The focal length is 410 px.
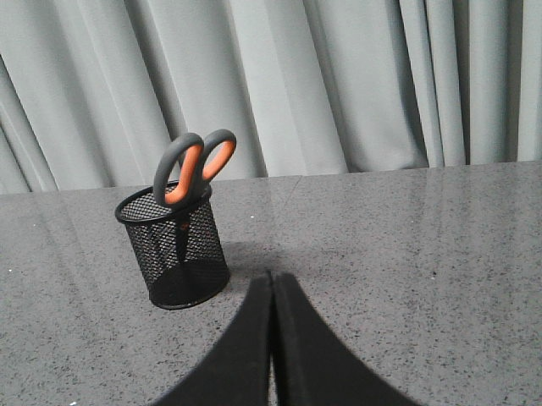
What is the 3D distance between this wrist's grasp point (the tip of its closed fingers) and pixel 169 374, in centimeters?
23.6

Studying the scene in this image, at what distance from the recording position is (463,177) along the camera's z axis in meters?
0.530

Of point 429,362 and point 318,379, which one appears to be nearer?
point 318,379

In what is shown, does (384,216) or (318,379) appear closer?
(318,379)

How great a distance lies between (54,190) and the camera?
2.721 feet

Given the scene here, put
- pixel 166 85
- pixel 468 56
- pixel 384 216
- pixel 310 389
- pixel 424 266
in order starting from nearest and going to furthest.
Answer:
pixel 310 389 → pixel 424 266 → pixel 384 216 → pixel 468 56 → pixel 166 85

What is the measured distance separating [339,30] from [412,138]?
186 millimetres

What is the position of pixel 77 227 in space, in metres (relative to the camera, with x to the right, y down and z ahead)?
(-0.291, 0.049, 0.618)

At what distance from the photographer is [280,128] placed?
0.628 m

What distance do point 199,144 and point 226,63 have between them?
0.367m

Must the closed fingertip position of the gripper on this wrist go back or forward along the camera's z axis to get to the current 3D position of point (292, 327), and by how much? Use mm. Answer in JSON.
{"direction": "back", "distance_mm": 33}

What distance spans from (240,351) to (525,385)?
25.3 centimetres

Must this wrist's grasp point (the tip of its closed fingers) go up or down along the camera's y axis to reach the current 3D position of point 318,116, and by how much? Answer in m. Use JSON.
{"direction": "up", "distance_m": 0.146}

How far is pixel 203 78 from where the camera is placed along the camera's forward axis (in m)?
0.636

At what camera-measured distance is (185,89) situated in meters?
0.641

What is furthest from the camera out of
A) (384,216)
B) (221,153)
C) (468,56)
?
(468,56)

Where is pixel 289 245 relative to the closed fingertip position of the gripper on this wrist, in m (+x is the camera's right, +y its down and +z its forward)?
(0.016, 0.025, 0.340)

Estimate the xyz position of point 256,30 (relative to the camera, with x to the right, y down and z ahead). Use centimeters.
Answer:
(-2.5, -22.7, 57.4)

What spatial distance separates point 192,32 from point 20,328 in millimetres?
439

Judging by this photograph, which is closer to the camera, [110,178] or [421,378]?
[421,378]

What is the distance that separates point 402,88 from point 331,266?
0.997ft

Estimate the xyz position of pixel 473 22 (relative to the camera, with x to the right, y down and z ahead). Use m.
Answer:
(0.247, -0.212, 0.517)

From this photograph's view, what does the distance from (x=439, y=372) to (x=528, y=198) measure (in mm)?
271

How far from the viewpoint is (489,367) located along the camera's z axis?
269 mm

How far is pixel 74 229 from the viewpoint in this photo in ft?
1.997

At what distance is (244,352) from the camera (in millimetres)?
76

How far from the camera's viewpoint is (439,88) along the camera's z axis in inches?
21.57
